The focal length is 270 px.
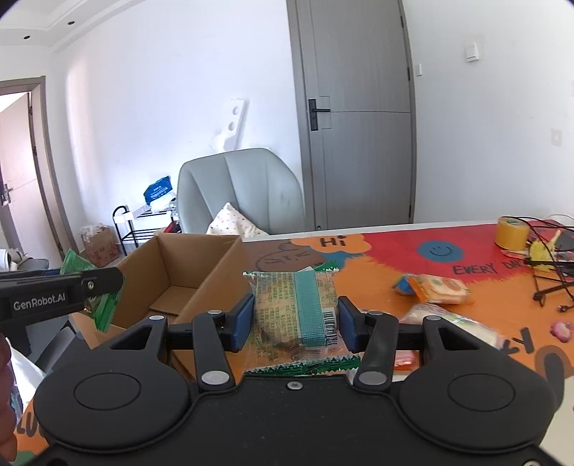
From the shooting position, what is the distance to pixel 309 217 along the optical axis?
6.940 feet

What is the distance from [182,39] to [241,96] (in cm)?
74.8

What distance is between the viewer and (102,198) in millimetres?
2117

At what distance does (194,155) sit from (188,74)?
665 millimetres

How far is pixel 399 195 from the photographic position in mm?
2019

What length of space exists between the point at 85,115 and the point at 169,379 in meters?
2.861

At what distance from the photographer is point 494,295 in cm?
32.9

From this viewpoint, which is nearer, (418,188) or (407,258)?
(407,258)

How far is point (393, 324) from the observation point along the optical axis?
8.8 cm

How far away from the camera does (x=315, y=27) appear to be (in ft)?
4.948

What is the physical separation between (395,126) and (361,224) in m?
0.833

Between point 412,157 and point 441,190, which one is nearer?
point 441,190

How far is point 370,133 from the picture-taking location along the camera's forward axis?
1827mm

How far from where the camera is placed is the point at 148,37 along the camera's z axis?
150.5cm

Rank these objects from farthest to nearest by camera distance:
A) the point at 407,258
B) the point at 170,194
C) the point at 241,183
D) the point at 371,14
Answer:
1. the point at 170,194
2. the point at 371,14
3. the point at 241,183
4. the point at 407,258

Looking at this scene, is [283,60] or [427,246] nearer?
[427,246]

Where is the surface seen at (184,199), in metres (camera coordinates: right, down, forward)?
(-0.376, -0.127, 0.858)

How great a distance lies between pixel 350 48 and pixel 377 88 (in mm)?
359

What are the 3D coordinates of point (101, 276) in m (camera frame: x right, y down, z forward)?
(-0.128, 0.027, 0.143)

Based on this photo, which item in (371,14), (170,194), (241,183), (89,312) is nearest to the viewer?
(89,312)

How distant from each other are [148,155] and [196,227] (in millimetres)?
1539

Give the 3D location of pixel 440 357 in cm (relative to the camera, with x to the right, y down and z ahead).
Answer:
(4.0, 3.3, 6.0)

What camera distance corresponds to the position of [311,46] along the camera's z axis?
157.7cm
